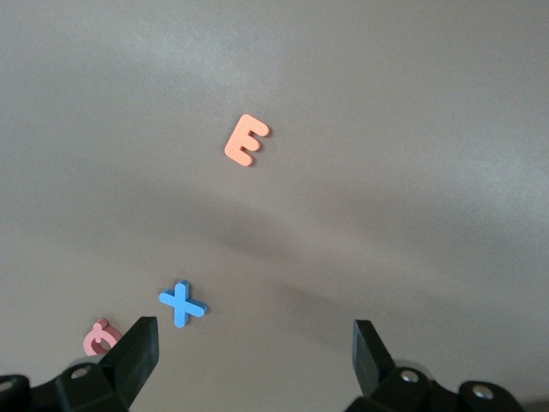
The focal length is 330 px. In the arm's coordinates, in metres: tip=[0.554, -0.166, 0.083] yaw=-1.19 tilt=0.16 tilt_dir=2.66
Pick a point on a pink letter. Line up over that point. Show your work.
Pink letter: at (99, 337)
Spot straight below the gripper: (277, 270)
Gap right in the picture ≈ -0.150 m
Gap up in the picture ≈ -0.062 m
Picture right, in the arm's axes = (cos(yaw), sin(yaw)) = (cos(-1.19), sin(-1.19)) = (0.372, -0.928)
Picture up, in the arm's axes = (-sin(yaw), cos(yaw)) = (0.928, 0.372)
Move = gap right × picture right + gap up × picture up = -0.150 × (0.372, -0.928) + (-0.062) × (0.928, 0.372) = (-0.113, 0.116) m
Target = tip + move = (0.554, -0.166) + (-0.113, 0.116) = (0.441, -0.050) m
Distance to move = √((-0.113)² + 0.116²) = 0.162 m
Lined up already (within 0.02 m)? 0.162 ≥ 0.02, so no
